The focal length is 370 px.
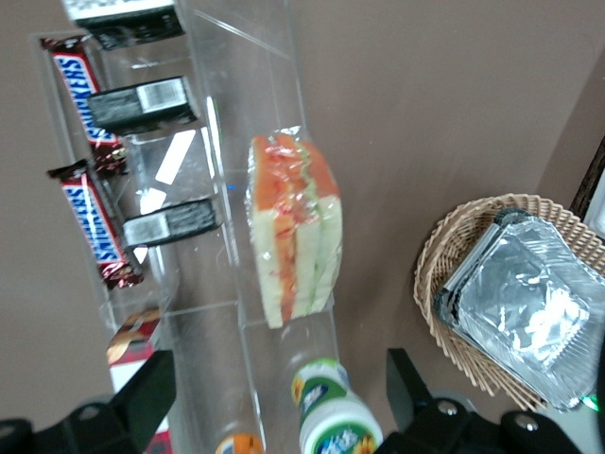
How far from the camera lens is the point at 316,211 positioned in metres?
0.20

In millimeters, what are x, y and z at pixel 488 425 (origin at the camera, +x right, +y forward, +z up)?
(49, 97, -53)

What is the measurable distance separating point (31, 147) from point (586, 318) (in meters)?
0.70

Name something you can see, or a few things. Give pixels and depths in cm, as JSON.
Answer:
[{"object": "sandwich", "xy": [294, 229], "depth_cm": 20.0}]

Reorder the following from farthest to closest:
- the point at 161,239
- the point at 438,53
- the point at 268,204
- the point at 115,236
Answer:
the point at 438,53 > the point at 115,236 > the point at 161,239 > the point at 268,204

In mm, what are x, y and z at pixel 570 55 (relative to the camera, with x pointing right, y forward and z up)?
(344, 471, 225)

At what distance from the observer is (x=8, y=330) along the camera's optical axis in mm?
413

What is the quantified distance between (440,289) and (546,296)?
15.5 centimetres

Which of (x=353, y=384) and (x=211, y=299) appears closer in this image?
(x=211, y=299)

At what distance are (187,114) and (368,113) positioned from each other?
230mm

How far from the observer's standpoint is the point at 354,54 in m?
0.43

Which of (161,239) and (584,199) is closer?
(161,239)

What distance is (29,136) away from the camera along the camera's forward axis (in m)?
0.39

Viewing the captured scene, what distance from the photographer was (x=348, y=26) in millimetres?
423

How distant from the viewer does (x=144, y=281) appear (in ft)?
1.38

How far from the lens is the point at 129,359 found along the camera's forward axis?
32.9 cm

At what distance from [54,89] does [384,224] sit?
403mm

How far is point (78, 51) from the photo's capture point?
347mm
